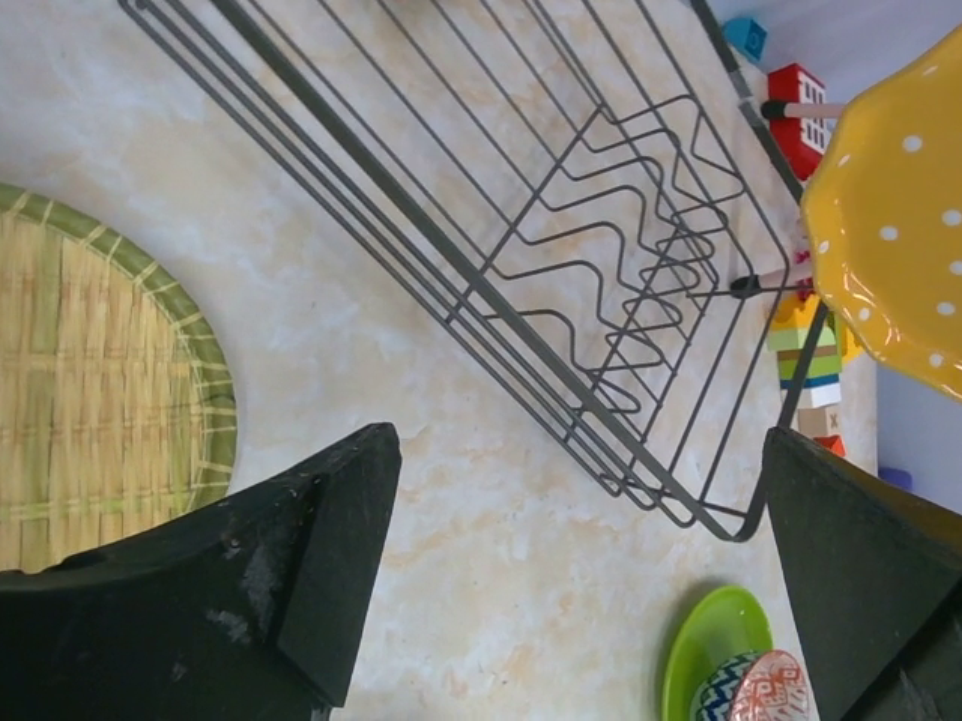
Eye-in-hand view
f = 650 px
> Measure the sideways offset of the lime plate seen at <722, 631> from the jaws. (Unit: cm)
Right by 12.0 cm
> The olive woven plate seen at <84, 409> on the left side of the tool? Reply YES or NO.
YES
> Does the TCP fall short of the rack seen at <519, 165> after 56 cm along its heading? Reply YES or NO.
NO
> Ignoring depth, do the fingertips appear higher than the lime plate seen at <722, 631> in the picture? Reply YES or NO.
YES
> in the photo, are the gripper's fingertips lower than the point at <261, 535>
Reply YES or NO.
NO
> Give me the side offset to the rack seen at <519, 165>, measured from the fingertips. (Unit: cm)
Left by 3.7 cm
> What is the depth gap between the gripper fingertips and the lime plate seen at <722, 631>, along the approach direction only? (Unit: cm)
About 9.2 cm
